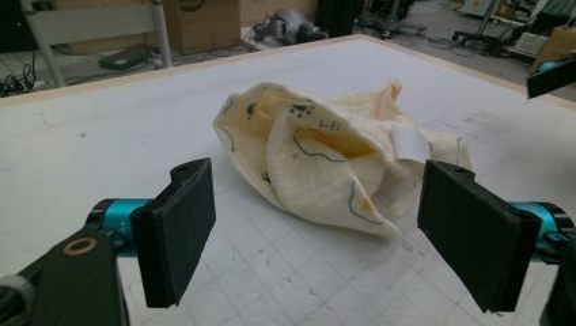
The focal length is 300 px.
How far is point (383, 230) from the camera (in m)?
0.18
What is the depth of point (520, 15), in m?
3.23
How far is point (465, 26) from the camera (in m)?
3.65
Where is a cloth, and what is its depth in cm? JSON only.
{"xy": [319, 163], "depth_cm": 20.4}
